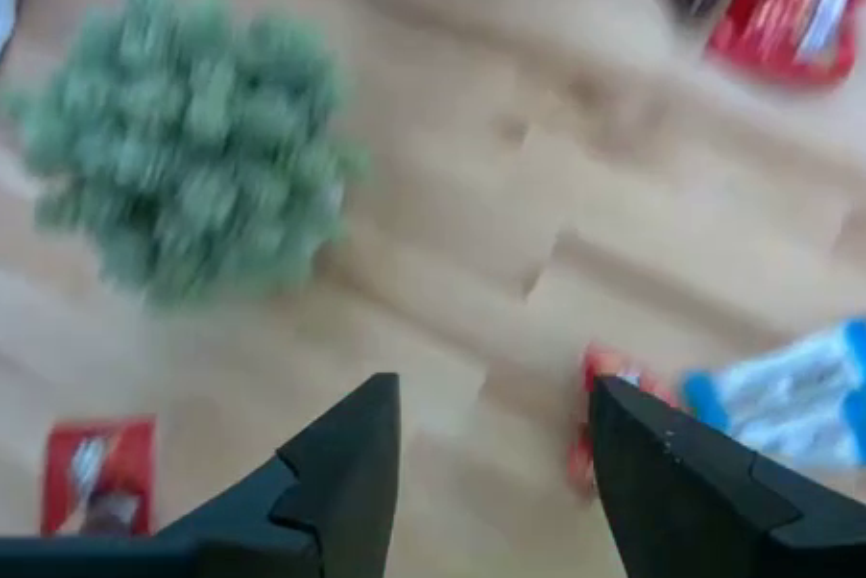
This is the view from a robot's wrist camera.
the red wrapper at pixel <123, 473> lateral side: Left.
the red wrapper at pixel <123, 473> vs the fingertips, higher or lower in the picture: Lower.
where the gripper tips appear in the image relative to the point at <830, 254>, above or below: Below.
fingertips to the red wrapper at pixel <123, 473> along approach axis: 19.7 centimetres.
